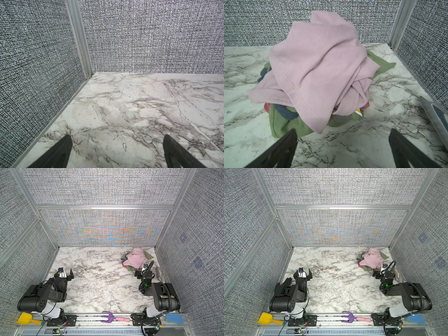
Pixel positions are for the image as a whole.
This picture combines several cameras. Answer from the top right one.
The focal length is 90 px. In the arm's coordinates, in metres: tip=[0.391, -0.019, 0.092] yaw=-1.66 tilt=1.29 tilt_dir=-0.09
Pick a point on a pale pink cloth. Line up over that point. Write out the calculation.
Pale pink cloth: pixel (318, 61)
Where the gripper would land: (342, 154)
Gap right in the picture ≈ -0.034 m
Gap up in the picture ≈ 0.080 m
Picture right, in the arm's axes = (cos(yaw), sin(yaw)) = (cos(-1.66), sin(-1.66)) = (-0.089, -0.996)
Picture up, in the arm's axes = (-sin(yaw), cos(yaw)) = (0.996, -0.089)
Move = gap right * picture right + gap up * picture up = -0.034 * (-0.089, -0.996) + 0.080 * (0.996, -0.089) = (0.083, 0.027) m
New position = tip + move = (0.391, -0.019) + (0.083, 0.027) = (0.474, 0.008) m
Distance to move = sqrt(0.083^2 + 0.027^2) = 0.087 m
Lined up before moving (within 0.02 m)? 0.087 >= 0.02, so no
